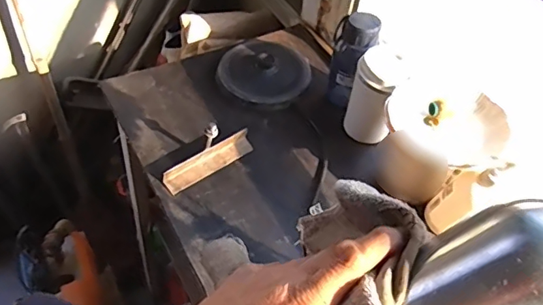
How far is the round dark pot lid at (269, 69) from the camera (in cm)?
79.2
